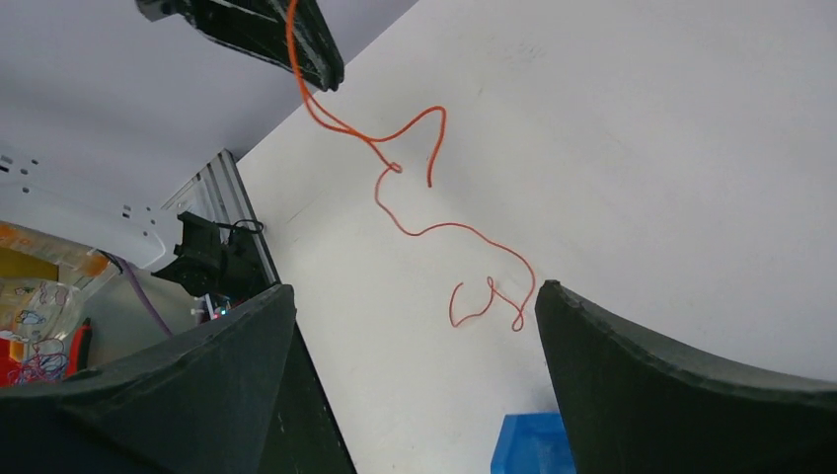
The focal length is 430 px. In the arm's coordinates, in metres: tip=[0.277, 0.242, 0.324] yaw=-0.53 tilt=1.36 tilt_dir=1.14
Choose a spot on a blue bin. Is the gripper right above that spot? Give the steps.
Blue bin: pixel (533, 444)
Where the gripper would land: (559, 389)
Offset right in the picture ≈ -0.025 m
Offset up in the picture ≈ -0.048 m
Picture right, in the arm's axes = (cos(yaw), sin(yaw)) = (cos(-0.53), sin(-0.53)) = (0.863, -0.506)
Picture up, in the arm's axes = (-sin(yaw), cos(yaw)) = (0.506, 0.863)
Move = offset right × picture right + offset up × picture up = -0.025 × (0.863, -0.506) + (-0.048) × (0.506, 0.863) = (-0.046, -0.029) m
Goal = tip + move = (0.277, 0.242) + (-0.046, -0.029) = (0.231, 0.213) m
Length of the move = √((-0.046)² + (-0.029)²) = 0.054 m
Lined up (within 0.02 m)? 0.054 ≥ 0.02, so no
